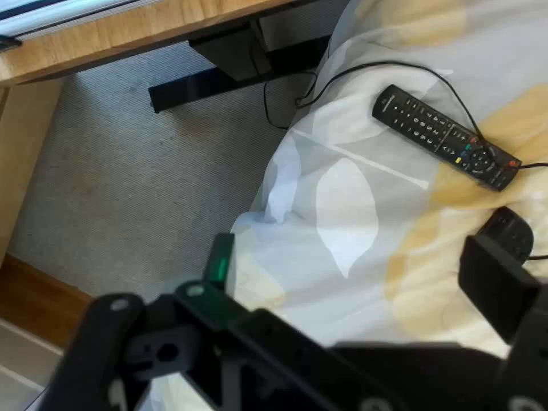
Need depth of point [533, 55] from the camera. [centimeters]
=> about 53.3cm
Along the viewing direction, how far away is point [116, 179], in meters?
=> about 1.329m
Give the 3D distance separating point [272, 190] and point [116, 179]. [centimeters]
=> about 87.5cm
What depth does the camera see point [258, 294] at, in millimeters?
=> about 648mm
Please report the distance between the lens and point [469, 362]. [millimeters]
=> about 92mm
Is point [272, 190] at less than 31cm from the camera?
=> no
